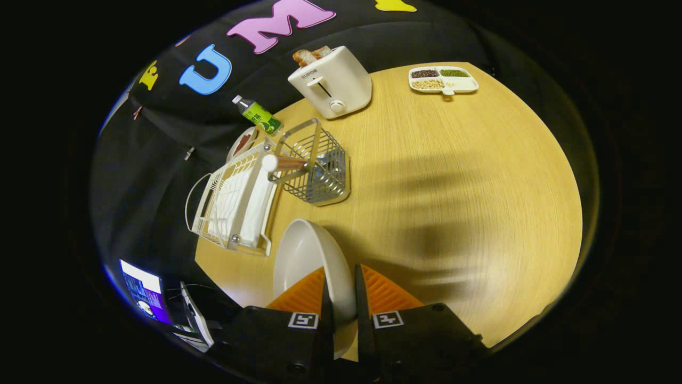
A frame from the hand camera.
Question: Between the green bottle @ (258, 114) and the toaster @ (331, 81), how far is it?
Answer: 29.1cm

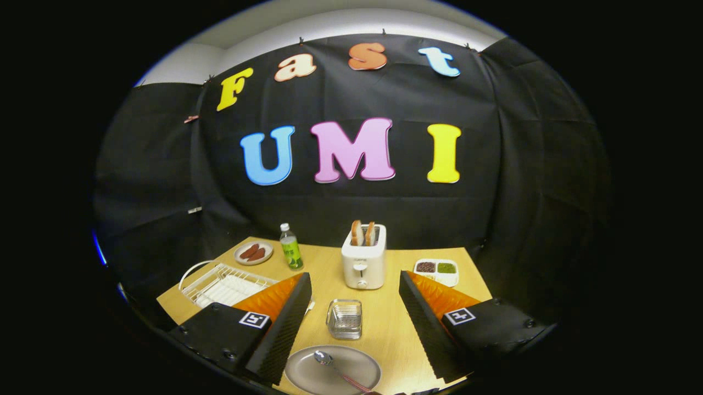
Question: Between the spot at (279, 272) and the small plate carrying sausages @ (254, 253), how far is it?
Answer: 19.7cm

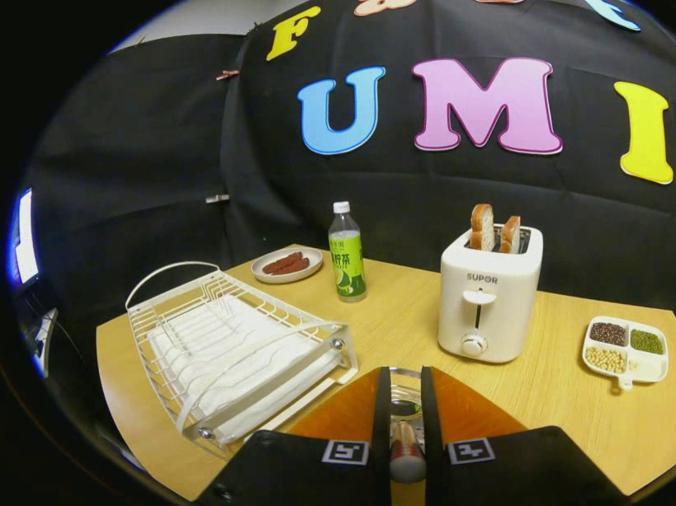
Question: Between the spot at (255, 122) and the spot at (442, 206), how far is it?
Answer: 86.5cm

